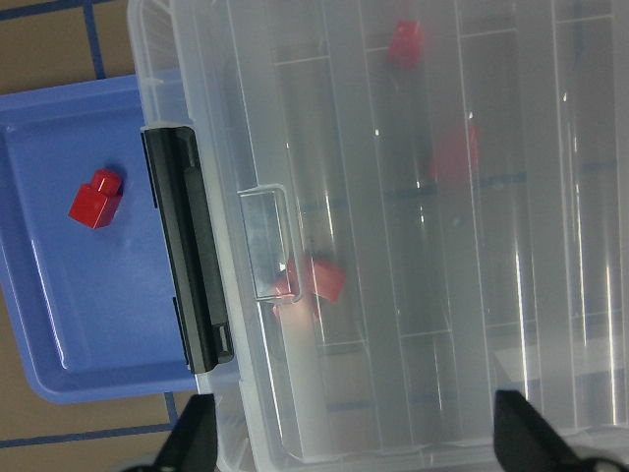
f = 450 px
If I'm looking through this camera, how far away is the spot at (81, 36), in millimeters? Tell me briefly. I'd estimate 441 mm.
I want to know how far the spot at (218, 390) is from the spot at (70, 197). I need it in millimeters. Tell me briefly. Around 322 mm.
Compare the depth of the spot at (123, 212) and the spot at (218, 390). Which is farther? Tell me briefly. I think the spot at (123, 212).
